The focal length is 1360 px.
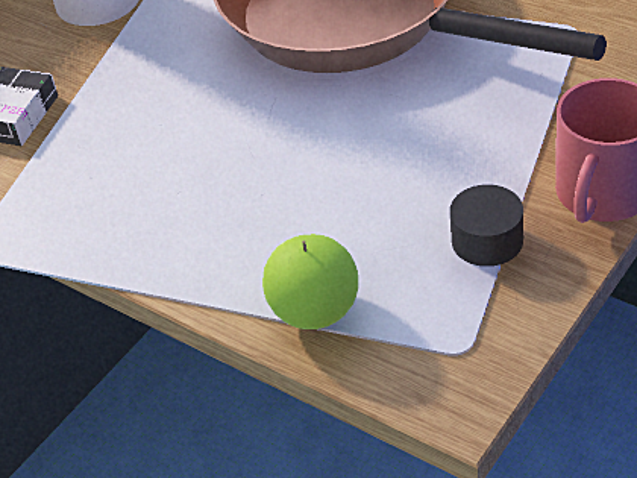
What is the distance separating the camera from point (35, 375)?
2.034 meters

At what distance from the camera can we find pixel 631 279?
213.1 centimetres

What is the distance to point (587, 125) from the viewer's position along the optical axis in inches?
44.41

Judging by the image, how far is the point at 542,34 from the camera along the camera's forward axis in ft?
3.844

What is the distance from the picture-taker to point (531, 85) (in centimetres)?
122.4

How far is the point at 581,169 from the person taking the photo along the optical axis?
1045 millimetres

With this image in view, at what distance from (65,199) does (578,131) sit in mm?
443

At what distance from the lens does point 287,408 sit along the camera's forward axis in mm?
2101

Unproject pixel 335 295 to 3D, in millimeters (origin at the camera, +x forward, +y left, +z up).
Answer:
(1011, -13, -42)

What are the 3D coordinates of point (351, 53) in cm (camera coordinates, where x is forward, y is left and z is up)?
(123.0, -3.0, 16.7)

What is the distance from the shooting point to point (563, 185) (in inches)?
43.48

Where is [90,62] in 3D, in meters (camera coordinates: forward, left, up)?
(1.325, 0.222, 0.171)

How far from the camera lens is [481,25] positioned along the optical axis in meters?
1.210
